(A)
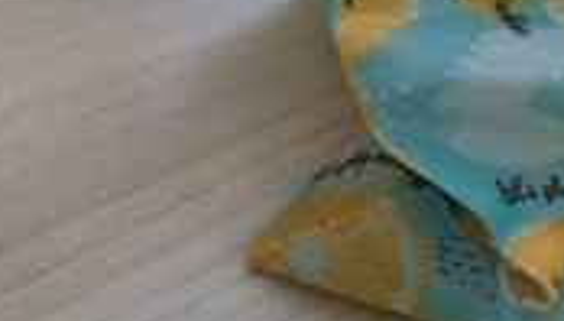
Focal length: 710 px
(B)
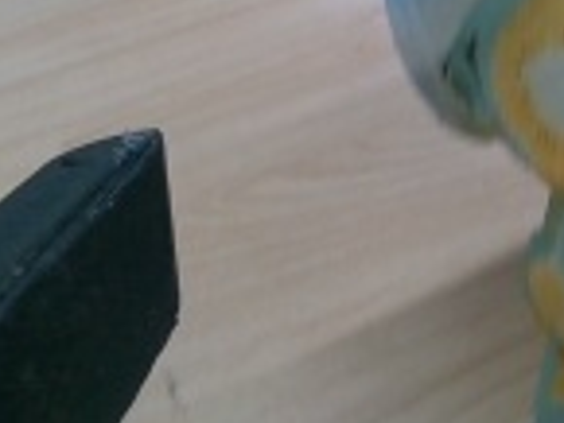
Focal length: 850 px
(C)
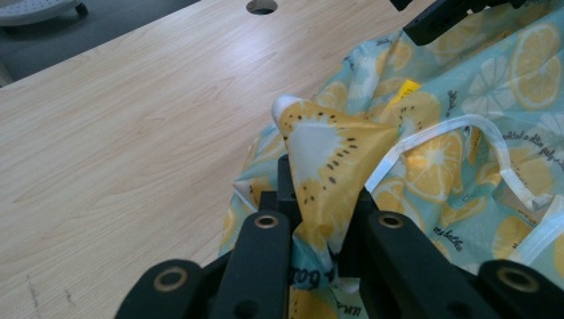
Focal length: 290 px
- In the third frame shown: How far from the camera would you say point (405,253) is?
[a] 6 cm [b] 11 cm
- a
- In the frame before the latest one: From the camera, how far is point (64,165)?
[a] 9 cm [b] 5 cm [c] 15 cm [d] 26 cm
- a
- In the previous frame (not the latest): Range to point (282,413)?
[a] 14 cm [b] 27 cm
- b
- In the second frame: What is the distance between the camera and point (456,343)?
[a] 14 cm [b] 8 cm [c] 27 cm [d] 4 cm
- c
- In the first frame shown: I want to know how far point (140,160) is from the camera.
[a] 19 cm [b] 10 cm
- a
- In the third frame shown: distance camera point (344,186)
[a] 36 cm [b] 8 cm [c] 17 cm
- b
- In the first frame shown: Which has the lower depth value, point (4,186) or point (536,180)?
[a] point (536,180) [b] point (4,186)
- a
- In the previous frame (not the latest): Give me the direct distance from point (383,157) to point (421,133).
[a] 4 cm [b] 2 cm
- b
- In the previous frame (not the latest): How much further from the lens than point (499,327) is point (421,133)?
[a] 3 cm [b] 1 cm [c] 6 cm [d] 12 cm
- c
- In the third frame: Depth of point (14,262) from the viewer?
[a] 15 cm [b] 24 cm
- b
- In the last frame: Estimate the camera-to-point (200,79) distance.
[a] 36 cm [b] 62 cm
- a
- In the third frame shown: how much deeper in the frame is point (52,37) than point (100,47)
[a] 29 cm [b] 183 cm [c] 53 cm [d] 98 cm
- d
